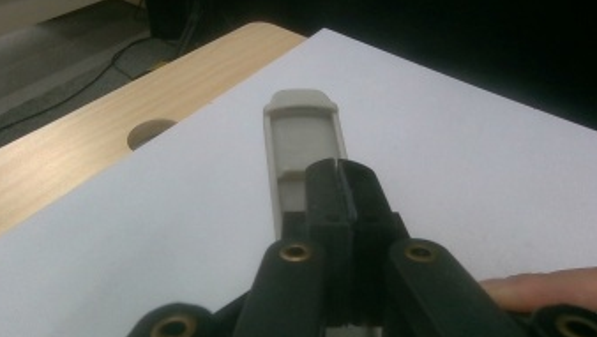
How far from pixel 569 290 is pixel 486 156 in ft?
0.865

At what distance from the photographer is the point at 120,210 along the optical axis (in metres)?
0.254

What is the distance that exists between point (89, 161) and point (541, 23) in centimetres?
59.5

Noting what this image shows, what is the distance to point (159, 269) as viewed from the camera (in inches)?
9.01

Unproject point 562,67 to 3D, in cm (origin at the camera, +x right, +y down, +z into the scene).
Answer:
(39.0, -14.9, 56.1)

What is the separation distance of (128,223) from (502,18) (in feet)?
1.880

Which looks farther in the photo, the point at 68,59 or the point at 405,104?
the point at 68,59

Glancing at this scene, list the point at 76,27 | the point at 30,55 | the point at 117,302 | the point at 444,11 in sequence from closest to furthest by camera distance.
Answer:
the point at 117,302 < the point at 444,11 < the point at 30,55 < the point at 76,27

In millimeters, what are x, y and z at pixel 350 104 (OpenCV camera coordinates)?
(49, -60, 362)

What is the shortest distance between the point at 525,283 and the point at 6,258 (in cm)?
26.3

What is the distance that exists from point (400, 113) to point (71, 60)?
156.9 cm

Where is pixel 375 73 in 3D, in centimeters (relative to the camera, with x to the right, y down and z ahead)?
(8.1, -10.1, 40.6)

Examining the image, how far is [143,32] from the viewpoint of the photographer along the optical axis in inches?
67.38

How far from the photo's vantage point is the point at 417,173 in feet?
1.004

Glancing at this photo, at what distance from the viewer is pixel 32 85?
138.4 centimetres

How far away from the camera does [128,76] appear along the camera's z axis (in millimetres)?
1482

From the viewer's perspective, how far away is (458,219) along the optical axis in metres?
0.277

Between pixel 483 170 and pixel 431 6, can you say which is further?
pixel 431 6

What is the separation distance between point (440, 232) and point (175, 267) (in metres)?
0.178

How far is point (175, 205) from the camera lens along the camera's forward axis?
0.263 meters

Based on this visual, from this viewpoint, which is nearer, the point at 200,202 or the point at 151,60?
the point at 200,202

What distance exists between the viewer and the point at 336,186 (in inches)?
4.21

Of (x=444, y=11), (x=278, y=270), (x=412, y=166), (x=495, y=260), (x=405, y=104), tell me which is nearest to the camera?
(x=278, y=270)
